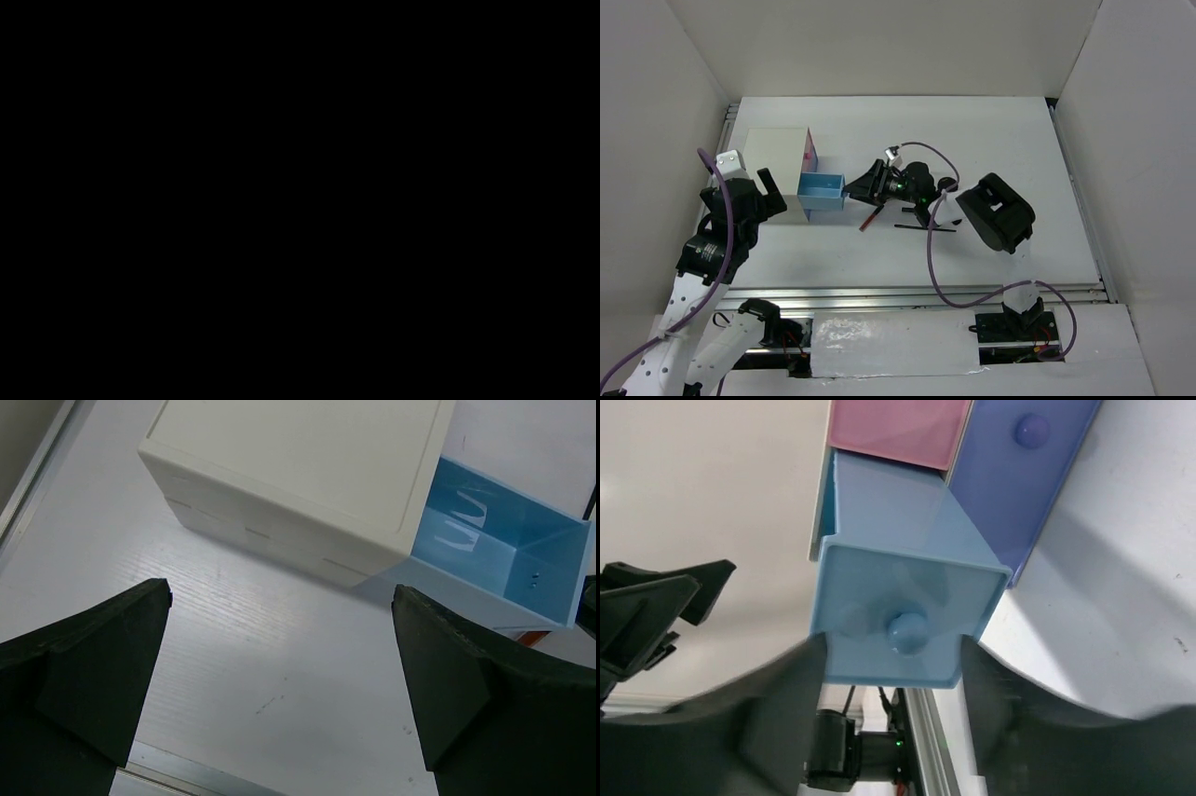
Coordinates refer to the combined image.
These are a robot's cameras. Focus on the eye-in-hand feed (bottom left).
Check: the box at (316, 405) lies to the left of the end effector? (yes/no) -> no
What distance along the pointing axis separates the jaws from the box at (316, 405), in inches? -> 5.7 inches
